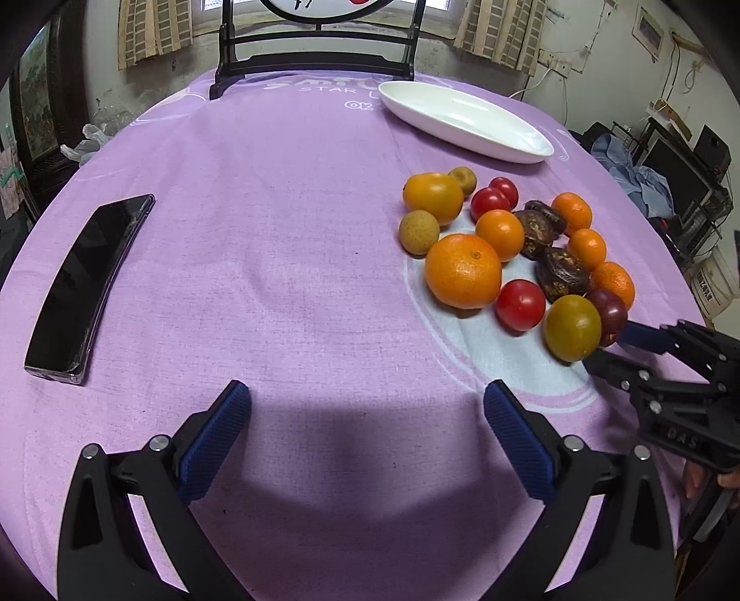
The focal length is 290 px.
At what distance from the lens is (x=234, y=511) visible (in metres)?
0.08

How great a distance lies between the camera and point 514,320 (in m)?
0.14

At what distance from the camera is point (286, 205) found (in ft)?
0.59

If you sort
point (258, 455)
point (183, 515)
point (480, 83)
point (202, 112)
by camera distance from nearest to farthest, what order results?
point (183, 515) < point (258, 455) < point (202, 112) < point (480, 83)

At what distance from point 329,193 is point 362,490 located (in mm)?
185

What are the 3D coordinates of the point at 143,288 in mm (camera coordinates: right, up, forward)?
(-132, 10, 131)

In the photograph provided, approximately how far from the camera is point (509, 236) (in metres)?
0.16

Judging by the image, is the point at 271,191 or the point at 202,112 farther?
the point at 202,112

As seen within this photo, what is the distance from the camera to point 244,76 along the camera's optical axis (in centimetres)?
41.0

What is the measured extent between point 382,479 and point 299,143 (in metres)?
0.27

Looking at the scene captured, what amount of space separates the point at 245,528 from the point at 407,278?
0.15m

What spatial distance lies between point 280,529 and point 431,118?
0.33m

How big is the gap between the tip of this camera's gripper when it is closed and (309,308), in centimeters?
4.5

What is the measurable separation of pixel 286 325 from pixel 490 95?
66.3cm

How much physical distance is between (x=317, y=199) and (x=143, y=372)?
0.510 ft

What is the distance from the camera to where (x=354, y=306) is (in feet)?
0.47

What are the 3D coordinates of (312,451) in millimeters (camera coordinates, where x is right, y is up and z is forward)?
(-22, -60, 103)

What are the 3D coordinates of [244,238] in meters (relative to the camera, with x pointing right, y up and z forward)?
(-0.074, 0.040, 0.160)

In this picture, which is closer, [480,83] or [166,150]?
[166,150]

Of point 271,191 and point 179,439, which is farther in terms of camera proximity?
point 271,191

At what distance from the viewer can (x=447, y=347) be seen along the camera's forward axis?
137 millimetres

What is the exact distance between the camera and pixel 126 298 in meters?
0.12

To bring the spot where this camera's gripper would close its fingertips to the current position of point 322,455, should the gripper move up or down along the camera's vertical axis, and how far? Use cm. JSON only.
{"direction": "down", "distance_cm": 2.6}

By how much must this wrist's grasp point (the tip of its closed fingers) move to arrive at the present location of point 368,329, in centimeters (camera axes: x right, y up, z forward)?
(0.1, 2.3, 0.7)

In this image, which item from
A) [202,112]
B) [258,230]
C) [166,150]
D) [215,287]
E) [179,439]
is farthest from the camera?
[202,112]

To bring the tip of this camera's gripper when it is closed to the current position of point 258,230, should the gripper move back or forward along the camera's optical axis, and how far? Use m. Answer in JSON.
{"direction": "forward", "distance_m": 0.035}

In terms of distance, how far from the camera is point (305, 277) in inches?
5.92
